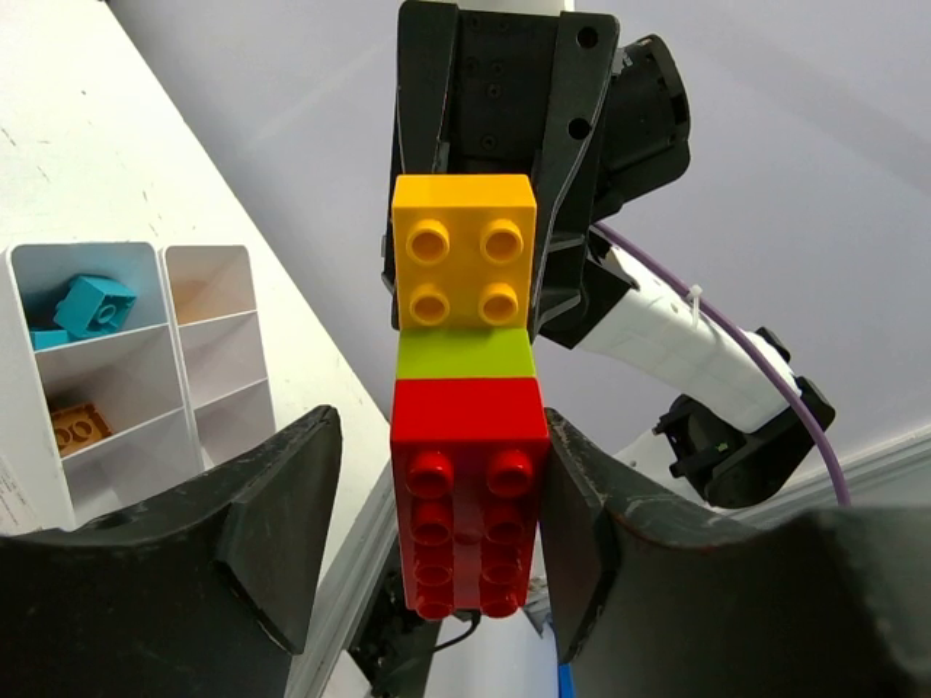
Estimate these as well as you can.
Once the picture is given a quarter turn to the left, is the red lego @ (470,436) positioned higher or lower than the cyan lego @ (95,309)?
higher
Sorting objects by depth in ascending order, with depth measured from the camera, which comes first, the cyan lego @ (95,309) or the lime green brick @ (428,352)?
the lime green brick
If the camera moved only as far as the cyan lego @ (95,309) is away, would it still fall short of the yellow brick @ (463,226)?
no
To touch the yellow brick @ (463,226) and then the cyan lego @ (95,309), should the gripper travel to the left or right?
left
